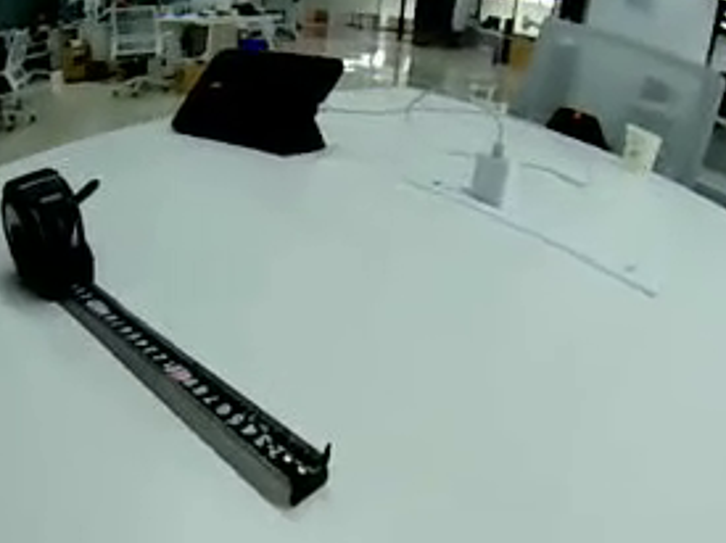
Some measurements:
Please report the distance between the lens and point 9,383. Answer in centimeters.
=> 27.6 cm.
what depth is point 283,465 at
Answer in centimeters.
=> About 23.3 cm from the camera.
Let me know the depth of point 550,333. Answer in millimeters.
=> It's about 367 mm away.
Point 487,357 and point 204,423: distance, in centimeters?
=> Somewhere around 17.4 cm.
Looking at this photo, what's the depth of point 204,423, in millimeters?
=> Close to 259 mm.
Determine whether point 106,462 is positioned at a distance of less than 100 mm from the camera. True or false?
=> false
